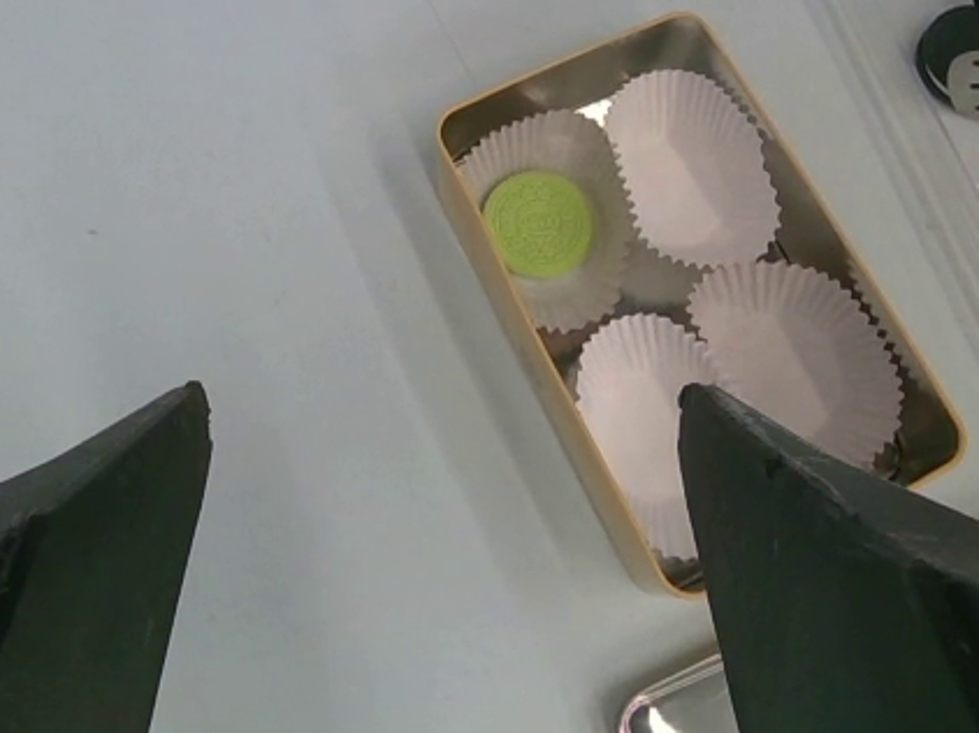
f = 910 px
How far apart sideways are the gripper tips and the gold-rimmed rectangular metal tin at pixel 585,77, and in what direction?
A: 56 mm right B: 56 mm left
A
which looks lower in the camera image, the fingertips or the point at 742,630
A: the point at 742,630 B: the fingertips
A
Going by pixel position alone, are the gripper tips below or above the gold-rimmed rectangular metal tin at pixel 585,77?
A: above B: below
B
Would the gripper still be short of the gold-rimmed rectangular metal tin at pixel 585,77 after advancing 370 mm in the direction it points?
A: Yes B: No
B
